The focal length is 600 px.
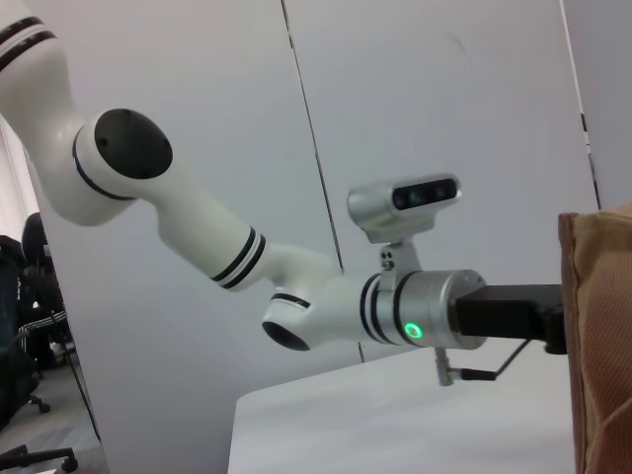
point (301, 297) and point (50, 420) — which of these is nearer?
point (301, 297)

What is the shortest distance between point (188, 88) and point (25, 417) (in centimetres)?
383.7

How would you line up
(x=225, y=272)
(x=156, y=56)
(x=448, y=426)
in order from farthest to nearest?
1. (x=156, y=56)
2. (x=448, y=426)
3. (x=225, y=272)

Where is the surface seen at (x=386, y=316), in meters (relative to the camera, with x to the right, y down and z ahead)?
(0.053, 0.065, 0.495)

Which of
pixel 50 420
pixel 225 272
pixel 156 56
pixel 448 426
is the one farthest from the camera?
pixel 50 420

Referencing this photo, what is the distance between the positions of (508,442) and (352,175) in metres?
0.440

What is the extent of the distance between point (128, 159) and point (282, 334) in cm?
21.5

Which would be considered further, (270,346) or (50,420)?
(50,420)

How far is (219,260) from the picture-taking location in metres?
0.539

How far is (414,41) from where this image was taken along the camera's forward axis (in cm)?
86.1

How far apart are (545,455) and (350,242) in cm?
42.9

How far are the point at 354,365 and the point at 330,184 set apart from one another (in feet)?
0.882

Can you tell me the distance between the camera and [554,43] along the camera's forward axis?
34.75 inches

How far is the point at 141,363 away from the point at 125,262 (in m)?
0.147

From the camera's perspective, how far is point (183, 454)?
87.4 cm

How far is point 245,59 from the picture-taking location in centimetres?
83.7

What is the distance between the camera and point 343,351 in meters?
0.887

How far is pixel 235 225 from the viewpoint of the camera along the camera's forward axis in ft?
1.806

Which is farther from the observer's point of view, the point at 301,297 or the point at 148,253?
the point at 148,253

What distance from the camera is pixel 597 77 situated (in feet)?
2.823

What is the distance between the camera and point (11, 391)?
3.299 meters

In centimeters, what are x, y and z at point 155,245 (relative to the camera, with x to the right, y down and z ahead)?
(-23.6, 1.0, 84.6)

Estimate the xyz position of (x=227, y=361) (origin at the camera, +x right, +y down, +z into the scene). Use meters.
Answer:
(-0.138, 0.180, 0.869)
